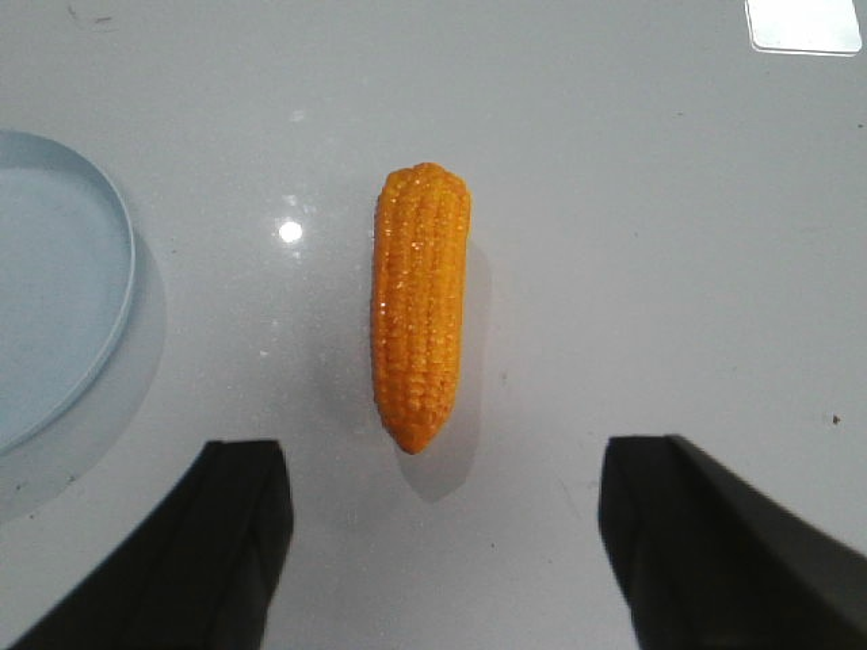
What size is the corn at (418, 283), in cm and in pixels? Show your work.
Real span ≈ 13.4 cm
Edge pixels: (407, 451), (426, 163)
Span in pixels = √((426 - 407)² + (451 - 163)²) = 289 px
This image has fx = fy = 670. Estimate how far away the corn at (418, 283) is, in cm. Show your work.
Distance = focal length · real span / span in pixels = 670 · 13.4 / 289 = 31.1 cm
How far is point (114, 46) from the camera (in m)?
0.405
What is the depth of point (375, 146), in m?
0.372
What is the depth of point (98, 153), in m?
0.373
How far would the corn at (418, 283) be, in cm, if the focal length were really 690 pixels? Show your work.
Distance = focal length · real span / span in pixels = 690 · 13.4 / 289 = 32.0 cm
